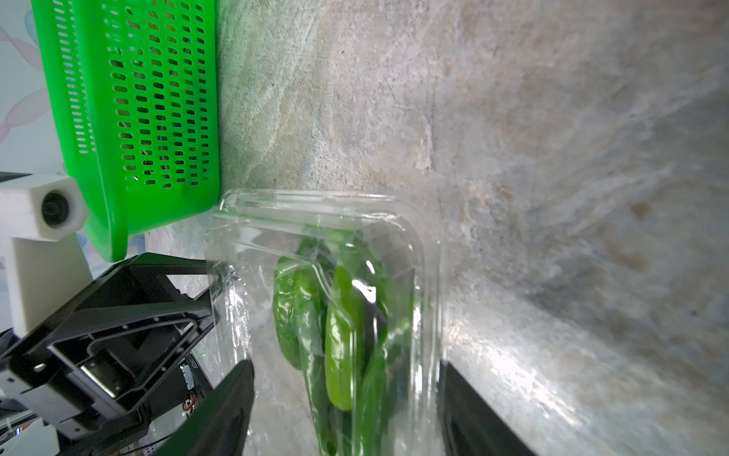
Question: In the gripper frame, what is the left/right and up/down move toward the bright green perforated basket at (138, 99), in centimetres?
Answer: left by 15.8 centimetres / up by 8.3 centimetres

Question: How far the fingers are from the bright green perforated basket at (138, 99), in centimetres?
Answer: 23.0 centimetres

